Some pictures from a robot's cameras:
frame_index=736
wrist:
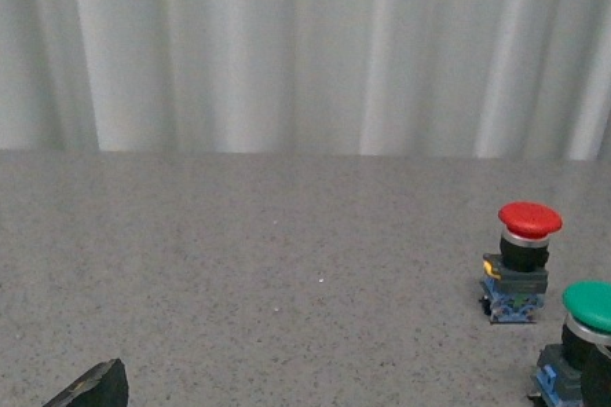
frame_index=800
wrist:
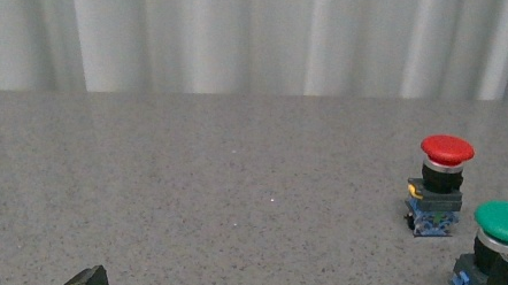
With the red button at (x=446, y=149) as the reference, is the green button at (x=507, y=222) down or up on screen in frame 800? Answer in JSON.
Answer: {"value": "down"}
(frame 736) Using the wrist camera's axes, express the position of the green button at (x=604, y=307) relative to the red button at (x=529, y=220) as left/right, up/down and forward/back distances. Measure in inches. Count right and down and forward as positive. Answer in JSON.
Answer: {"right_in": 0.2, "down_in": 1.8, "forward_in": -3.0}
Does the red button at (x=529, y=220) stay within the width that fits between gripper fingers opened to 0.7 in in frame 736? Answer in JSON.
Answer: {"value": false}
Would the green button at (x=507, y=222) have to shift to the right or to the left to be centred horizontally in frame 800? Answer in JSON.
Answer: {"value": "left"}
